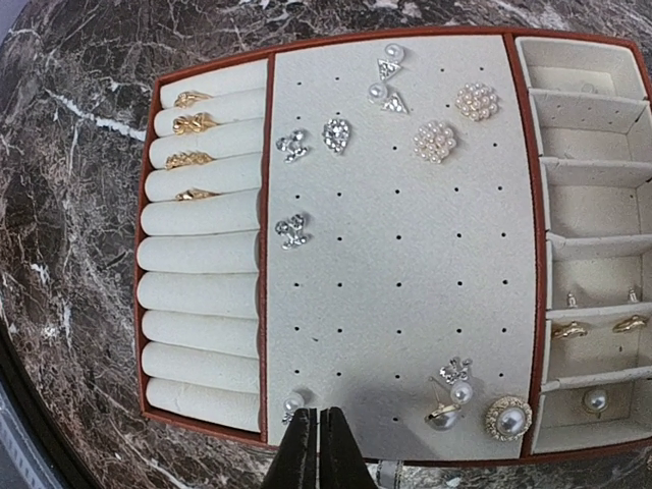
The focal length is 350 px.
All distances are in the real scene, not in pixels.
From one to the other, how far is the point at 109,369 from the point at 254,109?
0.518 feet

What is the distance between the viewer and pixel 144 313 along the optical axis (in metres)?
0.134

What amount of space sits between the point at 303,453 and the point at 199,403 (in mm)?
71

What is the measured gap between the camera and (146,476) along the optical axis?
0.154m

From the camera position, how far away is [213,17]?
0.164m

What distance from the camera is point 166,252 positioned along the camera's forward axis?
12.9cm

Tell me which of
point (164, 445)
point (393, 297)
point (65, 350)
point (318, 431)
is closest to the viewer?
point (318, 431)

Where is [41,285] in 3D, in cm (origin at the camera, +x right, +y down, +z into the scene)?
(-19.2, 2.8, 19.0)

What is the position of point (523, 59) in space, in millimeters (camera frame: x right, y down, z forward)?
(73, -66, 97)

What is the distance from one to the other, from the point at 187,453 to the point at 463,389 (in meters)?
0.137

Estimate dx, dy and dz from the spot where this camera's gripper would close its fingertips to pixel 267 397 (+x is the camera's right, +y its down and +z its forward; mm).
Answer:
(-17, 1, 18)

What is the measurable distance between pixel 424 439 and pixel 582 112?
0.416ft

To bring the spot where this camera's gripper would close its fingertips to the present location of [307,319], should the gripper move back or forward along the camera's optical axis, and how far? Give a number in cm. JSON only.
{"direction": "forward", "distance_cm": 1.7}

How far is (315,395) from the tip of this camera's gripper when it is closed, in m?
0.014

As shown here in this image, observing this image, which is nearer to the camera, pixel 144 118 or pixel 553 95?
pixel 553 95

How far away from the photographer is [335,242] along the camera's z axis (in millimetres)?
110

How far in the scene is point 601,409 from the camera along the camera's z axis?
0.088m

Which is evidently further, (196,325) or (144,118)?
(144,118)

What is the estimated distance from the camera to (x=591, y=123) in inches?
3.89

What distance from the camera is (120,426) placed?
0.161m

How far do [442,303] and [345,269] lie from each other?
0.104ft

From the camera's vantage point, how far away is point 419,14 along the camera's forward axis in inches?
5.15

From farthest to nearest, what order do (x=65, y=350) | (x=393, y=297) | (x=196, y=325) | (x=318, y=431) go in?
1. (x=65, y=350)
2. (x=196, y=325)
3. (x=393, y=297)
4. (x=318, y=431)

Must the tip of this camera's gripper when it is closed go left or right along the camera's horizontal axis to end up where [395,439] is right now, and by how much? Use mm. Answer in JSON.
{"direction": "right", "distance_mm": 25}

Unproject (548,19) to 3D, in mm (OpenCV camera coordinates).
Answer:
(108, -105, 113)

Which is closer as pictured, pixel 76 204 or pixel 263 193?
pixel 263 193
